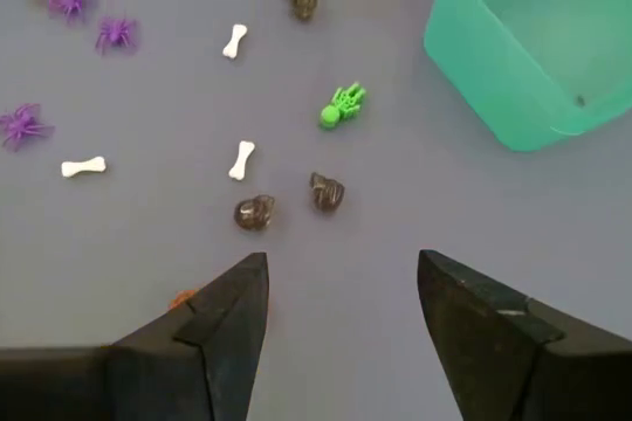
Prompt: With respect to the gripper's fingertips, which is farther: the teal bin located at (x=553, y=63) or the white bone located at (x=245, y=145)?
Response: The teal bin.

Prompt: Which way along the image's horizontal axis does the purple spider located at (x=115, y=28) need to go to meet the white bone located at (x=245, y=145)? Reply with left or right.
Response: Right.

Prompt: Given the white bone located at (x=245, y=145), is the purple spider located at (x=115, y=28) down or up from it in the picture?
Response: Up.

